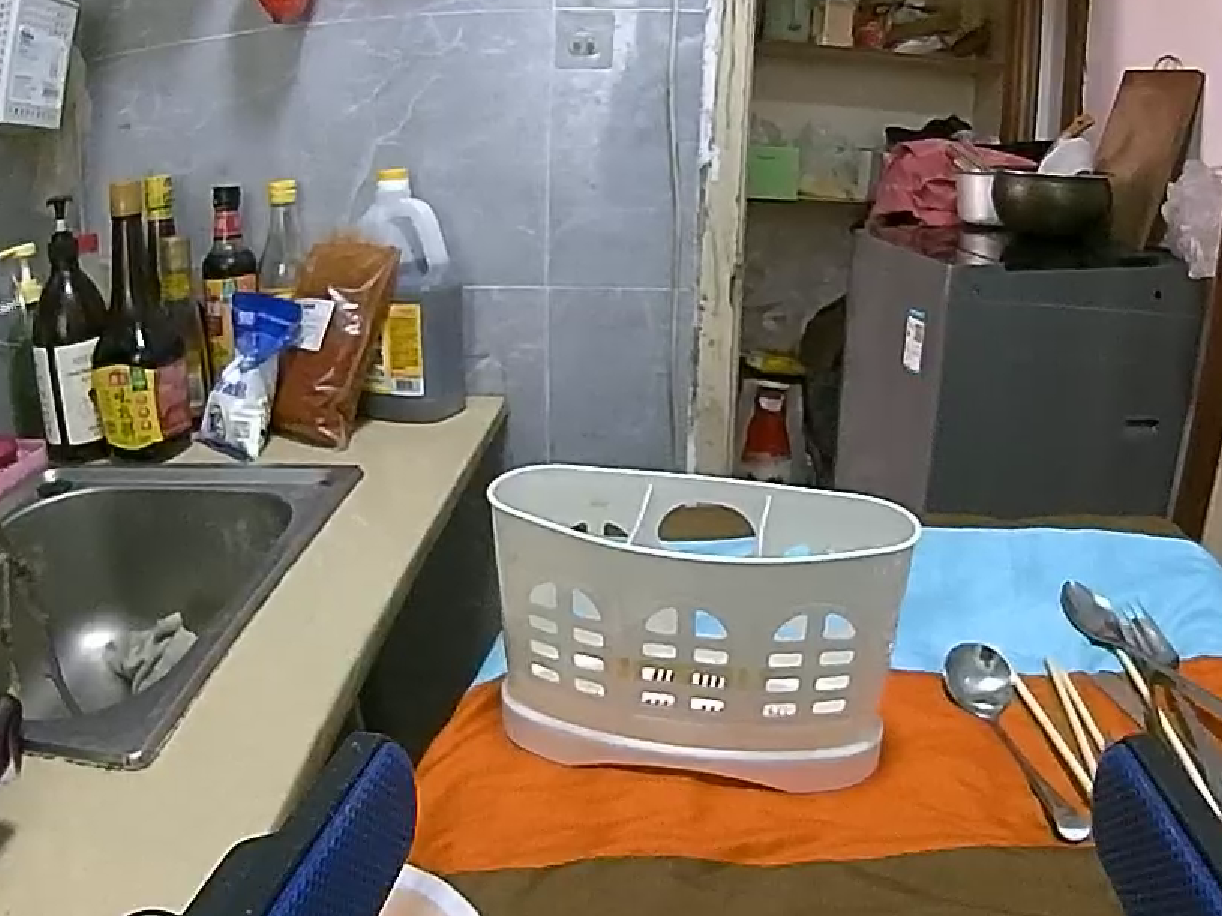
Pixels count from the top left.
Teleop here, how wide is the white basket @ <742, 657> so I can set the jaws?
approx. 17.5 centimeters
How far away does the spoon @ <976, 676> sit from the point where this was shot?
approx. 50.1 centimeters
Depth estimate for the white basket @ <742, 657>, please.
approx. 39.1 centimeters
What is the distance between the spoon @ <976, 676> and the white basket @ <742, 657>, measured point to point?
approx. 17.5 centimeters
